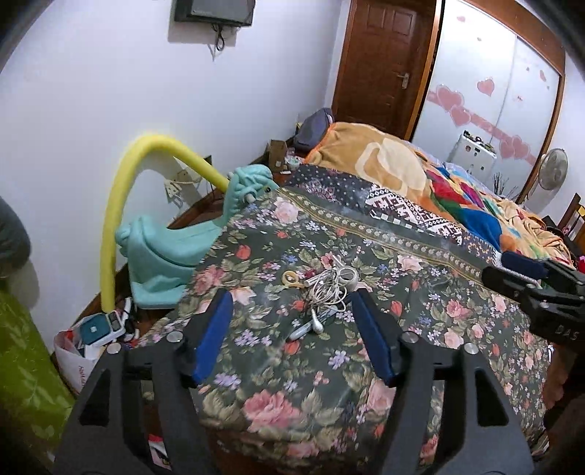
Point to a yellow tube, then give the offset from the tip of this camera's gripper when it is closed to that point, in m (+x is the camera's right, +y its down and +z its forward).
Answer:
(121,204), offset (-0.586, -0.140, 0.467)

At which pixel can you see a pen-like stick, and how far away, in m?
(308,326), 0.276 m

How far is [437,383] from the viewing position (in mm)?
230

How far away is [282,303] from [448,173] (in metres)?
1.01

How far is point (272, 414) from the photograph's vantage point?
0.18m

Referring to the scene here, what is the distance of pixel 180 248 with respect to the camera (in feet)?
2.18

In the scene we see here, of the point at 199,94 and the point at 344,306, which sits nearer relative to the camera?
the point at 344,306

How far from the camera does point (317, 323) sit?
0.892 feet

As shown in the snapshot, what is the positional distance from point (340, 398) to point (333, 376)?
31mm

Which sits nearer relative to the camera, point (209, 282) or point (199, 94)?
point (209, 282)

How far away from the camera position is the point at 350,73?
2.05 meters

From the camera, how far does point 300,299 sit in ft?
1.01

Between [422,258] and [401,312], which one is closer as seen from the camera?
[401,312]

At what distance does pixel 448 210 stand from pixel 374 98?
7.454 ft

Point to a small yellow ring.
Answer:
(290, 277)

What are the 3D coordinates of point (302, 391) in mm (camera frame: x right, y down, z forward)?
(11, 173, 205)

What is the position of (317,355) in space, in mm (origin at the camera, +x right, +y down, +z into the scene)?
(30, 147, 246)

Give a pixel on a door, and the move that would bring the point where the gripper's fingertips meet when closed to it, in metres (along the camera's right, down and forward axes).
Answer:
(380, 59), offset (0.979, -2.013, 1.665)

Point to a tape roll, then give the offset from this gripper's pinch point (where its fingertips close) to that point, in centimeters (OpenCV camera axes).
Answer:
(348, 275), offset (9.3, 3.2, 23.1)

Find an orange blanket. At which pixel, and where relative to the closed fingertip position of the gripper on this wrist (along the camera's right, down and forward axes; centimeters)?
[384,160], offset (24.9, -23.7, 42.3)

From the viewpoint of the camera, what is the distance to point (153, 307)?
2.045ft

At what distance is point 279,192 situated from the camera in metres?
0.44

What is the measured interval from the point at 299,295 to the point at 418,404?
26.9 cm
